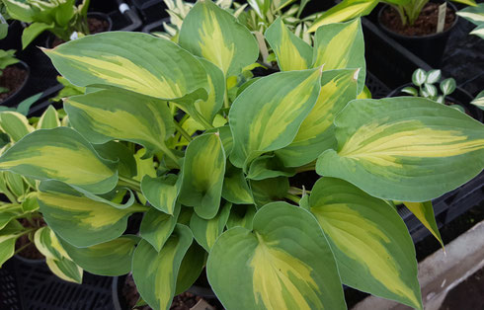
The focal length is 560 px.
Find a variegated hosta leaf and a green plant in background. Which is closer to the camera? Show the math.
Variegated hosta leaf: pixel (130, 65), depth ≈ 63.0 cm
Green plant in background: pixel (429, 85), depth ≈ 81.7 cm
Depths: 63.0 < 81.7
Closer: variegated hosta leaf
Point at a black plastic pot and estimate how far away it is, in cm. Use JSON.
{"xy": [89, 16], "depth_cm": 125.3}
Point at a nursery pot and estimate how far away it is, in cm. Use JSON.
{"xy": [452, 98], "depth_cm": 88.5}
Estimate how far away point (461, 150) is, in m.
0.568
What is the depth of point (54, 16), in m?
1.060
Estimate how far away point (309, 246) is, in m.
0.561
